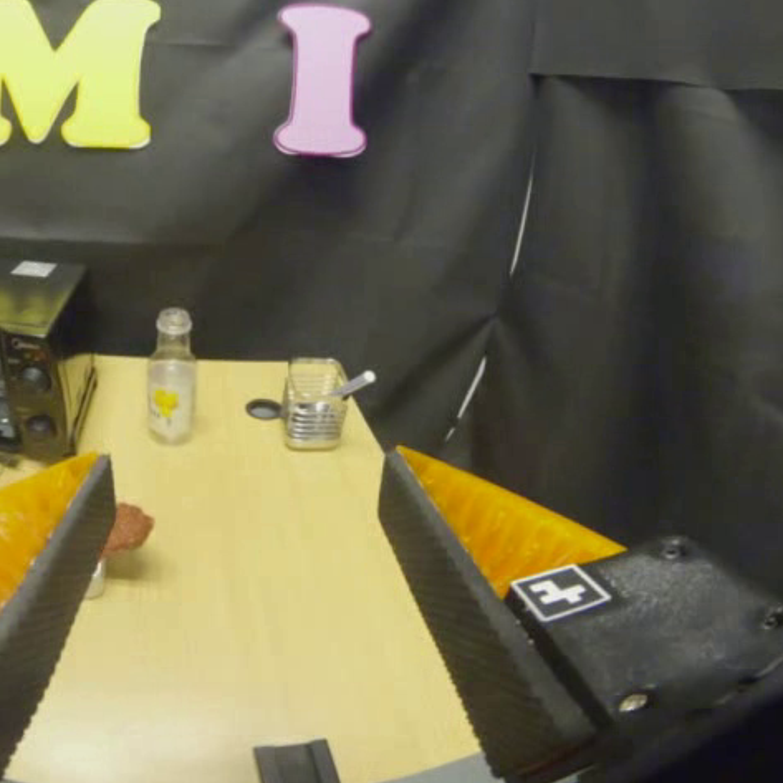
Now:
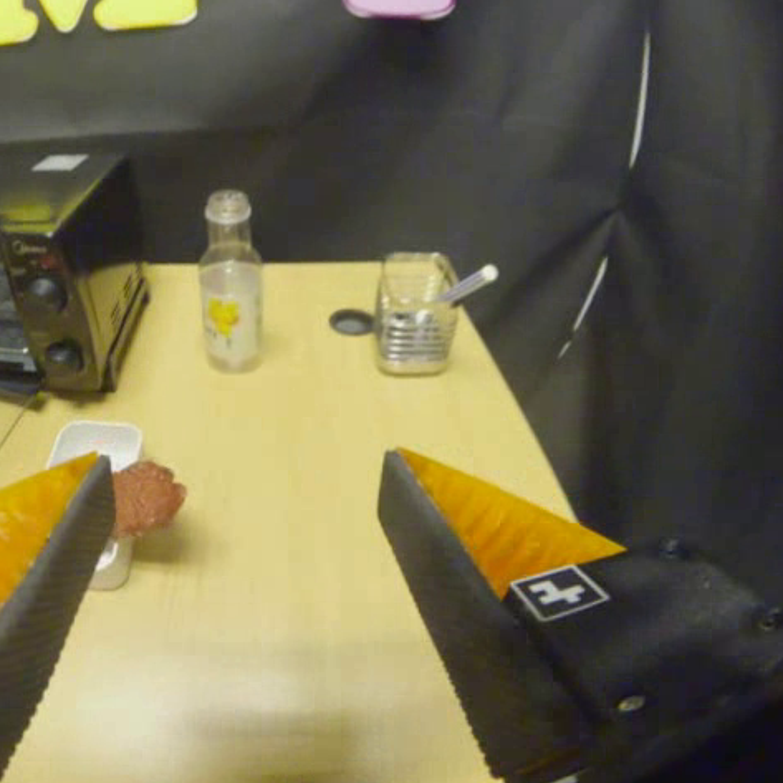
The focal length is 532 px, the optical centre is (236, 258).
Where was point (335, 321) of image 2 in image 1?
[250, 408]
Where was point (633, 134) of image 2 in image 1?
[512, 252]
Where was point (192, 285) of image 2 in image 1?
[138, 375]
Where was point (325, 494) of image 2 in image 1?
[247, 536]
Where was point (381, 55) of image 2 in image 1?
[302, 184]
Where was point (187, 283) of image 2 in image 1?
[131, 373]
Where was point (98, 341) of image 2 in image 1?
[69, 417]
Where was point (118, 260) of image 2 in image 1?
[79, 352]
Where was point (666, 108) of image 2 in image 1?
[546, 228]
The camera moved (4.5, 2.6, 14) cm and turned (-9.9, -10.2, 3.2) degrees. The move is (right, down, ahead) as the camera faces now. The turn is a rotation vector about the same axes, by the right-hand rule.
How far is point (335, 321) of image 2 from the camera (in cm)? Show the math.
In image 1: (250, 408)
Lens distortion: too large to triangulate
Depth by eye: about 57.8 cm
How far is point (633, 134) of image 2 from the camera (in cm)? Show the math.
In image 1: (512, 252)
Lens distortion: too large to triangulate
Depth by eye: about 70.2 cm
